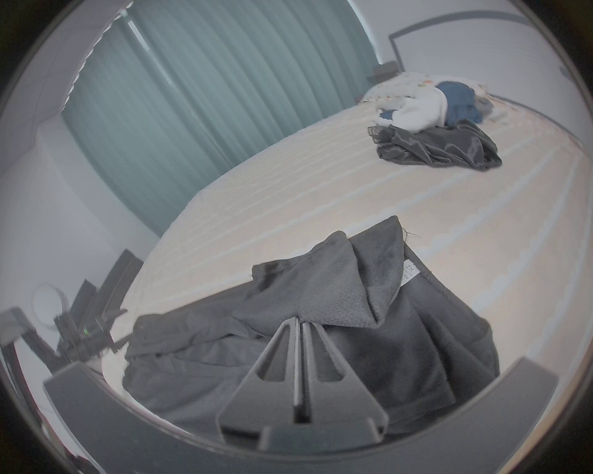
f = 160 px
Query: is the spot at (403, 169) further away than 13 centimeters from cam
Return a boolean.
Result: true
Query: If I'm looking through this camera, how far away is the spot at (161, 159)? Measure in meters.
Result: The spot at (161, 159) has a depth from the camera of 1.272 meters.
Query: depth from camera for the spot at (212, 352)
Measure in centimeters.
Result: In camera coordinates, the spot at (212, 352) has a depth of 17.0 centimeters.
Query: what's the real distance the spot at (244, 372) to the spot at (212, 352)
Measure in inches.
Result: A string stretched from the spot at (244, 372) to the spot at (212, 352) would measure 2.6 inches.
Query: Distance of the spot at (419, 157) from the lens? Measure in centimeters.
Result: The estimated depth of the spot at (419, 157) from the camera is 23.2 centimeters.
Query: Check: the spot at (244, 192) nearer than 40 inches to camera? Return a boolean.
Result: true
